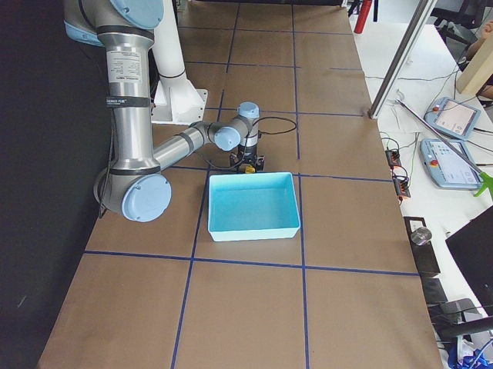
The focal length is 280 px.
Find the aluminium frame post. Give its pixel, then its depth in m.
(423, 11), 1.015 m
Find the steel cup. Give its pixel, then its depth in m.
(420, 236), 1.086 m
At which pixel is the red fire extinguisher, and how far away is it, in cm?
(359, 27), 209.4 cm
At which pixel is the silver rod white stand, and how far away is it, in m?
(485, 181), 1.250 m
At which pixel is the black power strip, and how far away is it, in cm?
(400, 184), 128.5 cm
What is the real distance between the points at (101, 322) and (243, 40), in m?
1.74
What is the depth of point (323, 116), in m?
1.45
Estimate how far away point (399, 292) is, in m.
0.96
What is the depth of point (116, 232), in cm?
108.5
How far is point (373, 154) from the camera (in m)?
1.30
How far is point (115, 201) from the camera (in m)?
0.65
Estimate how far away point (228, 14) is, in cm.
206.4
